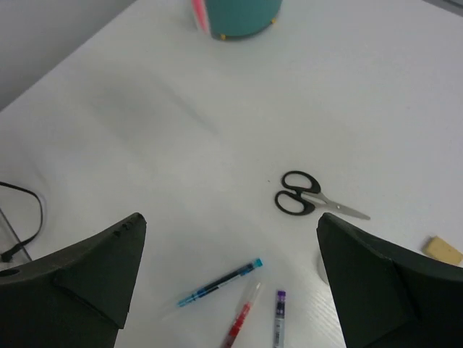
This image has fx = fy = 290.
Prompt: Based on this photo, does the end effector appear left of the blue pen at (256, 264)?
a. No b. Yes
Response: b

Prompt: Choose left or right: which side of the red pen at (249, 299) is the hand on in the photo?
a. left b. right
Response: a

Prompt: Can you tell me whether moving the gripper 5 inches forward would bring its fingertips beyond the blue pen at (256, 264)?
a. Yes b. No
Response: a

